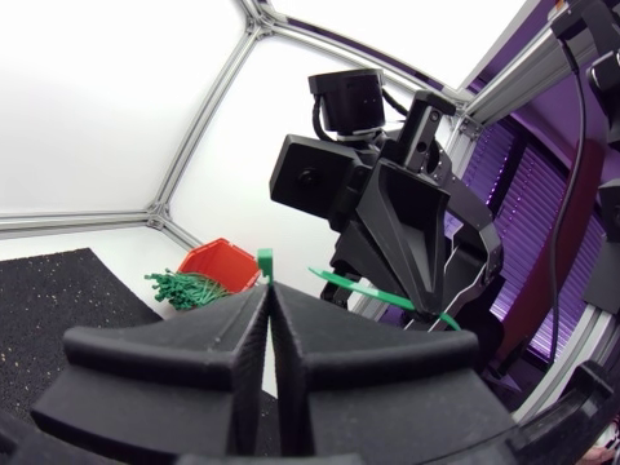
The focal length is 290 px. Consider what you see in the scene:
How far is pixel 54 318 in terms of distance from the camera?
306 millimetres

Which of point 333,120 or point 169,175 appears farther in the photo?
point 169,175

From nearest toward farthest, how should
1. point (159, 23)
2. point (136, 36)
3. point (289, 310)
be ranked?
point (289, 310), point (136, 36), point (159, 23)

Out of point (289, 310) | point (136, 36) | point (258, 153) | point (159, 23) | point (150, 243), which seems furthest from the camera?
point (258, 153)

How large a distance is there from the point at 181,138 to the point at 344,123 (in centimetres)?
76.6

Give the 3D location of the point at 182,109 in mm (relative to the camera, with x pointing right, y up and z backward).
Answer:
(-372, 366, -754)

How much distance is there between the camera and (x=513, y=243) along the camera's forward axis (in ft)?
7.51

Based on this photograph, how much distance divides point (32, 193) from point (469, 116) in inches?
42.91

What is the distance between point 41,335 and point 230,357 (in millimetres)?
441

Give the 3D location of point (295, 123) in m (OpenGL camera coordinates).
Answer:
(-0.038, 0.319, -0.816)

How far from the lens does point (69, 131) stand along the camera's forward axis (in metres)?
0.43

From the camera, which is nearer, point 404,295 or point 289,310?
point 289,310

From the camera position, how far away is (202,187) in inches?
34.41

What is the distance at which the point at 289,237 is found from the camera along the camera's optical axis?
33.52 inches

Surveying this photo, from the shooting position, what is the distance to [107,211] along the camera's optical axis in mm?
674

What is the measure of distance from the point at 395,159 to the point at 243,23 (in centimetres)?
88.5

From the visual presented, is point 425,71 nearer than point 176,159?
Yes

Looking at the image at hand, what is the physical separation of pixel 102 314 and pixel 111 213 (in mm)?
400

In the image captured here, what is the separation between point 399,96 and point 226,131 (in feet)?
1.77

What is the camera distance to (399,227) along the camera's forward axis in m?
0.13

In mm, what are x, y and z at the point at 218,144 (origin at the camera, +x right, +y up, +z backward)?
(-281, 277, -853)

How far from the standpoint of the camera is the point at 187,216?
89.0cm

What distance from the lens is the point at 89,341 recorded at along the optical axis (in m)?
0.04
